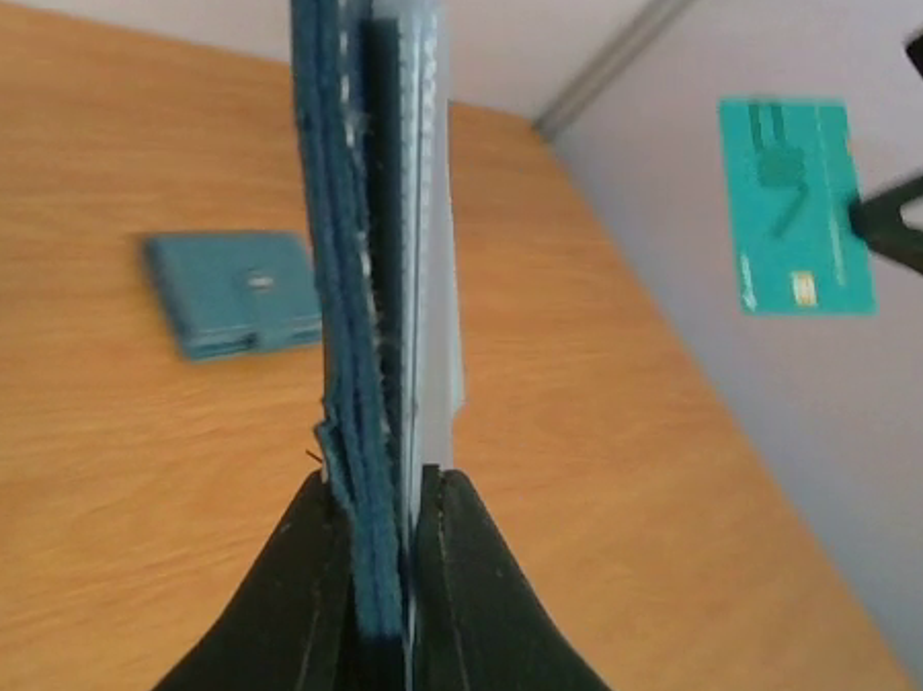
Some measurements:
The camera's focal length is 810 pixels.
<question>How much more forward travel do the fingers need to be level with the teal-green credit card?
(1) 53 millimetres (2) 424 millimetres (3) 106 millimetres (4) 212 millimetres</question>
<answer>(4) 212 millimetres</answer>
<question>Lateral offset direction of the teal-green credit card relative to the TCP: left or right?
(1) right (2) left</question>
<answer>(1) right</answer>
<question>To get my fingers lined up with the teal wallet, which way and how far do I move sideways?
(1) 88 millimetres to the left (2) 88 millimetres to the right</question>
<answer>(1) 88 millimetres to the left</answer>
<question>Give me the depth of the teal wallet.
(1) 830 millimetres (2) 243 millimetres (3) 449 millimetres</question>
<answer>(3) 449 millimetres</answer>
